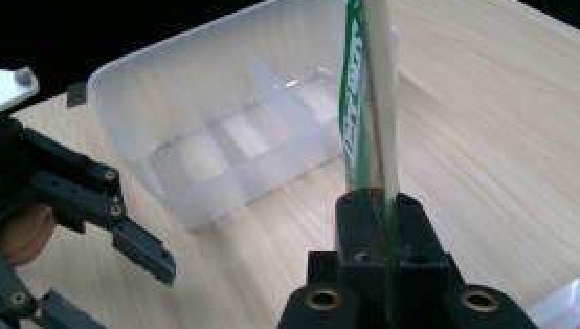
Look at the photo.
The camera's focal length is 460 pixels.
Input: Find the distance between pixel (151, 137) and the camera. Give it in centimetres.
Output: 45.4
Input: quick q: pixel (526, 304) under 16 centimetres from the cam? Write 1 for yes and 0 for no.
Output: 0
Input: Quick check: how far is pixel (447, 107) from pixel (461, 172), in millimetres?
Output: 86
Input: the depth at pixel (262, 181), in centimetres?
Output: 37.5
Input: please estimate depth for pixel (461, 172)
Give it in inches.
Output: 14.7
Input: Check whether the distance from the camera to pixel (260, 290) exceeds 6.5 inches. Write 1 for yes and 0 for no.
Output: 1
